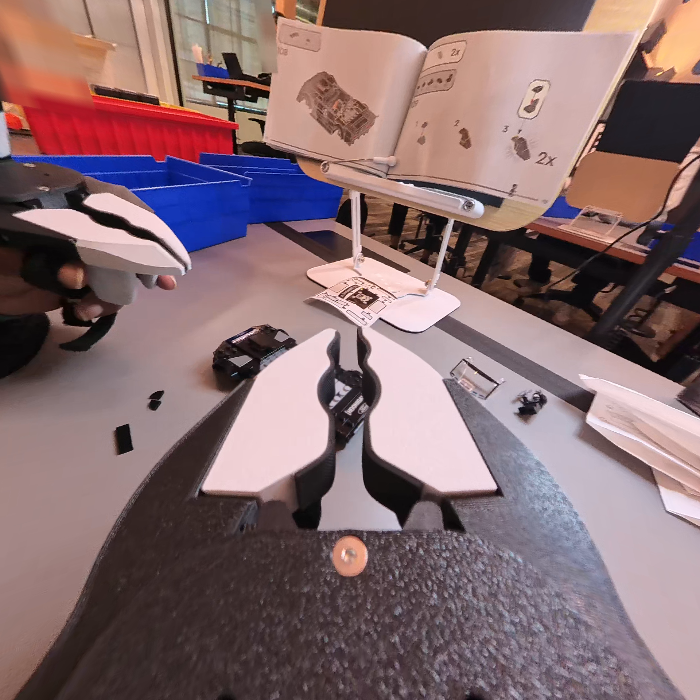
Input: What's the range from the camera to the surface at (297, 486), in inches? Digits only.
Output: 2.6
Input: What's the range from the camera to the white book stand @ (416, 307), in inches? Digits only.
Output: 17.8
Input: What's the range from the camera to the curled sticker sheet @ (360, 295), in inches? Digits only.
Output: 16.8
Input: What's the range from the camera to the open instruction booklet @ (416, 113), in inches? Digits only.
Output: 12.5
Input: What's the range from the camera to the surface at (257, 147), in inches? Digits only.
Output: 114.0
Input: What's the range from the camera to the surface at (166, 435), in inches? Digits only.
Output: 8.8
